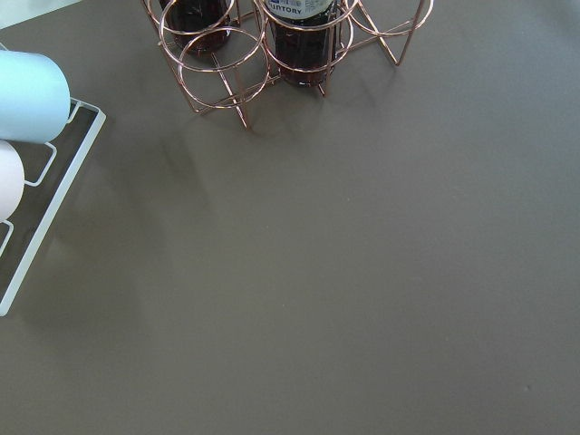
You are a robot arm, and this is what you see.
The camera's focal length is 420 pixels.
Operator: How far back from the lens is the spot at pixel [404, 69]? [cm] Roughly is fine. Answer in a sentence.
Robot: The camera is separated from the spot at pixel [404, 69] by 46 centimetres.
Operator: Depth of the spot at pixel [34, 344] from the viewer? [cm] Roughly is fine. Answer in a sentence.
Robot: Measured from the camera, the spot at pixel [34, 344] is 40 centimetres away.
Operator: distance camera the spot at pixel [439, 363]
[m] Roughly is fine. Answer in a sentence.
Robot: In this image, the depth of the spot at pixel [439, 363] is roughly 0.39 metres.
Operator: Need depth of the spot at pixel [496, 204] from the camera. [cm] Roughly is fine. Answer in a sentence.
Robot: In camera coordinates, the spot at pixel [496, 204] has a depth of 42 centimetres.
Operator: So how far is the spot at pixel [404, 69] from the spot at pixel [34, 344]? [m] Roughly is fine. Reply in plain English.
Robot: Straight-line distance, the spot at pixel [404, 69] to the spot at pixel [34, 344]: 0.47 metres.
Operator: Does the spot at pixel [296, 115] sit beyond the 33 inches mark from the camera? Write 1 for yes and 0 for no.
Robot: 0
